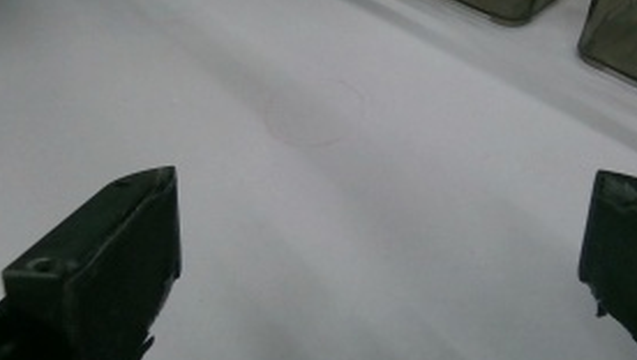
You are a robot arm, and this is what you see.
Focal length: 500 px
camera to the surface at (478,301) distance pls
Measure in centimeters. 14.0 centimeters
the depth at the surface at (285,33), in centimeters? 23.3 centimeters
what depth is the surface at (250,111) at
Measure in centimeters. 20.1 centimeters
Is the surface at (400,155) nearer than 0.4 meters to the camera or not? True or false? True
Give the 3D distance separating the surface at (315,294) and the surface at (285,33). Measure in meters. 0.134 meters
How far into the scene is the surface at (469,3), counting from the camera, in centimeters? 22.6 centimeters
